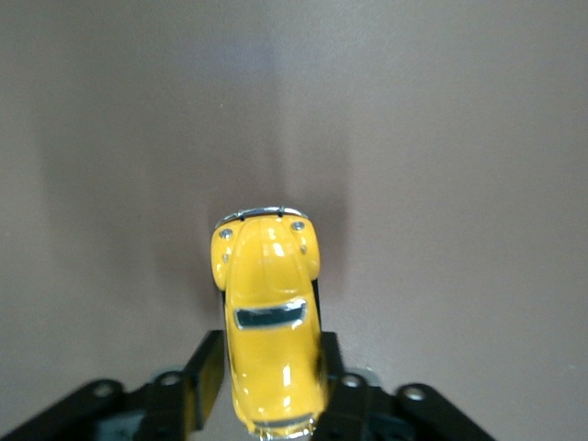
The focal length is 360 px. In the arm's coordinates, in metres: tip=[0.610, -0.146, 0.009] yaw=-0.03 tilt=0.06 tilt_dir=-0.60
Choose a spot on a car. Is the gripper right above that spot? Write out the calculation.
Car: at (271, 322)
Going straight down, the gripper lands at: (272, 351)
Offset right in the picture ≈ 0.000 m
Offset up in the picture ≈ 0.023 m
Picture right, in the arm's axes = (cos(yaw), sin(yaw)) = (cos(-0.03), sin(-0.03)) = (1.000, -0.030)
Picture up, in the arm's axes = (-sin(yaw), cos(yaw)) = (0.030, 1.000)
Move = offset right * picture right + offset up * picture up = 0.000 * (1.000, -0.030) + 0.023 * (0.030, 1.000) = (0.001, 0.023) m
Target = tip + move = (0.610, -0.146) + (0.001, 0.023) = (0.611, -0.123) m
Distance to move = sqrt(0.001^2 + 0.023^2) = 0.023 m
Lined up (within 0.02 m)? 0.023 >= 0.02, so no
